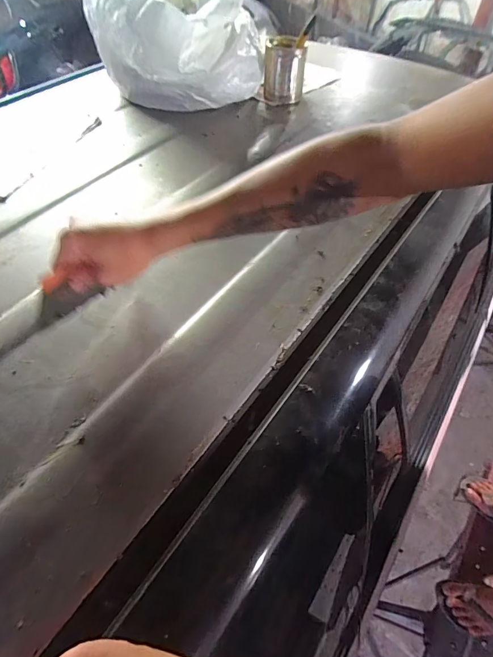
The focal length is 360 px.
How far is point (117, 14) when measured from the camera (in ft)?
2.13

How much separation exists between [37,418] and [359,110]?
92.0 cm

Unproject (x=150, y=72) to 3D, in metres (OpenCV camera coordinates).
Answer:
(-0.187, -0.505, 0.702)

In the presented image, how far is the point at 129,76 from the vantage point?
2.485ft

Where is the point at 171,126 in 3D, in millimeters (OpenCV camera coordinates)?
(-160, -435, 768)

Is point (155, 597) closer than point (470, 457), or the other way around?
point (155, 597)

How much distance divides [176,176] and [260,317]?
14.49 inches

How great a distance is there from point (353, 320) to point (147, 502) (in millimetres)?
334

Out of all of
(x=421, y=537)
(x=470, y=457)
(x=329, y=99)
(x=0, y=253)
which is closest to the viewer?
(x=0, y=253)

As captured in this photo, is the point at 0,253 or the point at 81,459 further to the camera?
the point at 0,253

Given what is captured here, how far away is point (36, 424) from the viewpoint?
0.41 meters

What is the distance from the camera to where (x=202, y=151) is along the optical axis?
735 millimetres

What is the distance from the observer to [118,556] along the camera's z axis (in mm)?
351

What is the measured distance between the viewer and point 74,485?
372 millimetres

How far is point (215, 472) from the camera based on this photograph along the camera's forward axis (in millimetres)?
396

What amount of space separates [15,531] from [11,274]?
0.34m

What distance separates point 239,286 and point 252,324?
0.204 ft

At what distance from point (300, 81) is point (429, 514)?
6.903 ft

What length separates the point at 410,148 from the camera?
11.51 inches

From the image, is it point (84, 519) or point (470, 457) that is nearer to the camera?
point (84, 519)

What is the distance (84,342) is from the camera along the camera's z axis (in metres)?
0.46

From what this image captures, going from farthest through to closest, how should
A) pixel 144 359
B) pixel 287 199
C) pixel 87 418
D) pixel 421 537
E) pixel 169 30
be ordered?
pixel 421 537, pixel 169 30, pixel 144 359, pixel 87 418, pixel 287 199

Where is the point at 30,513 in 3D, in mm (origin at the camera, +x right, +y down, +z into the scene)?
(-208, 177, 361)
